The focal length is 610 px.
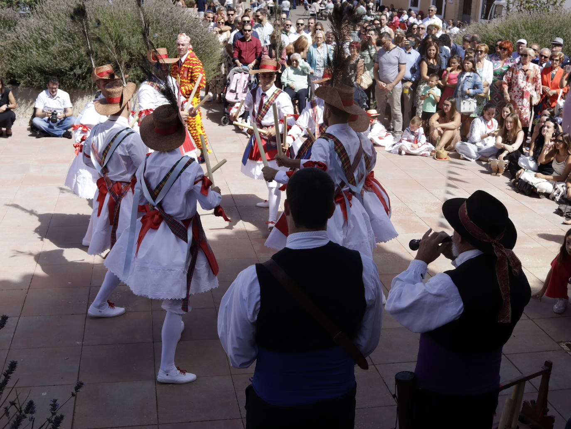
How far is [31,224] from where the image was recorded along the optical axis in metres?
6.57

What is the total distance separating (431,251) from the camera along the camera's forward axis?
271 cm

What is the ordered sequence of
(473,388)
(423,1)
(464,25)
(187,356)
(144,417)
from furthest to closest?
1. (423,1)
2. (464,25)
3. (187,356)
4. (144,417)
5. (473,388)

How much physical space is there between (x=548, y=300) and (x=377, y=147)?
5440 mm

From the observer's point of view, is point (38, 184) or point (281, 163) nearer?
point (281, 163)

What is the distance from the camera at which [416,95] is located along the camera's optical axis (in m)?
11.2

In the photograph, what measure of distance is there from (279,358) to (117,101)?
310 centimetres

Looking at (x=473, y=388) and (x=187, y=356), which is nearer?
(x=473, y=388)

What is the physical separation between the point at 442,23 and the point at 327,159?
19.2 meters

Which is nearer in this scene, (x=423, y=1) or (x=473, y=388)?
(x=473, y=388)

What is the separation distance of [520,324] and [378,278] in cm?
291

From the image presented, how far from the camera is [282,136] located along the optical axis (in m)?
6.25

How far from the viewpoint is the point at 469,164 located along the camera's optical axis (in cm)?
963

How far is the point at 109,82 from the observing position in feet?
16.2

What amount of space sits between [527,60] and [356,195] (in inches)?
271

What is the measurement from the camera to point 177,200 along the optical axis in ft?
12.2

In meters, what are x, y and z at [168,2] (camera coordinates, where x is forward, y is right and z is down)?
(13.13, -2.51, -4.56)

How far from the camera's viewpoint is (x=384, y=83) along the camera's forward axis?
11.1m

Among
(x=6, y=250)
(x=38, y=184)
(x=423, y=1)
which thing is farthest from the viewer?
(x=423, y=1)

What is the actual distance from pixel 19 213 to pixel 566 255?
18.4ft

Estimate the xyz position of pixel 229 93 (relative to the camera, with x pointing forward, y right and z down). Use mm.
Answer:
(10930, -1007, -2160)

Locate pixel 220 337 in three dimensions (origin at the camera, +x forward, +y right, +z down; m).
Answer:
(2.60, -0.28, 0.52)

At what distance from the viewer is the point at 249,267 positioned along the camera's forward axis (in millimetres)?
2400
